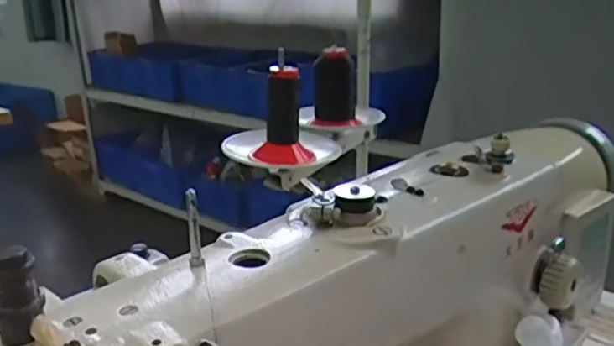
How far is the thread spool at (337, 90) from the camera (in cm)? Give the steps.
Edges: (335, 45), (334, 125)
True size ~ 9.6 cm
Size in the image = sqrt((335 - 334)**2 + (125 - 45)**2) = 80 px
Focal length ~ 590 px
Distance = focal length * true size / size in the image = 590 * 9.6 / 80 = 70.8 cm
